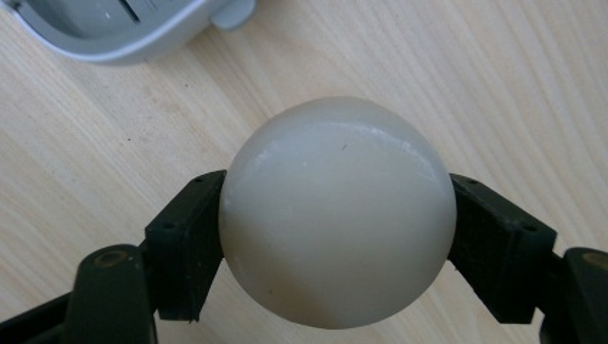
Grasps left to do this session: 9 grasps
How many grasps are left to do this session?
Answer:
9 grasps
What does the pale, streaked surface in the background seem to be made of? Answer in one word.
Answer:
Wood
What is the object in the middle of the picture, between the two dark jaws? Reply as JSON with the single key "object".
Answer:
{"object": "smooth off-white ball"}
What distance is the point at (x=336, y=78) from the camera at? Round it.
Answer:
About 17 cm
From the camera's point of view, which is nearer: the point at (x=382, y=17) or the point at (x=260, y=194)?
Answer:
The point at (x=260, y=194)
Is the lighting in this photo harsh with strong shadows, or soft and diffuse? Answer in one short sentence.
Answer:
The lighting is soft and diffuse.
Find the depth of the smooth white ball at (x=337, y=211). Round it.
Answer:
About 8 cm
From this vantage point, how far off is the point at (x=157, y=267)? Round it.
Answer:
About 7 cm
